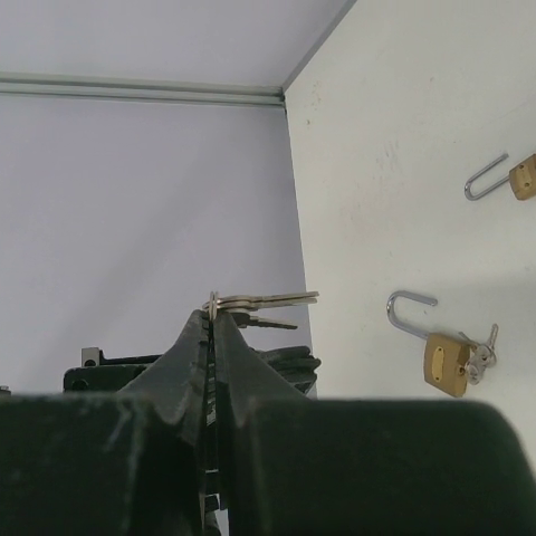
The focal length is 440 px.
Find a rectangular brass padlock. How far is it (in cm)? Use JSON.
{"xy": [447, 354], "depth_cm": 44.7}
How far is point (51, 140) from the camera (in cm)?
78.7
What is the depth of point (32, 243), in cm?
75.4
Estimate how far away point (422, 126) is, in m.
0.487
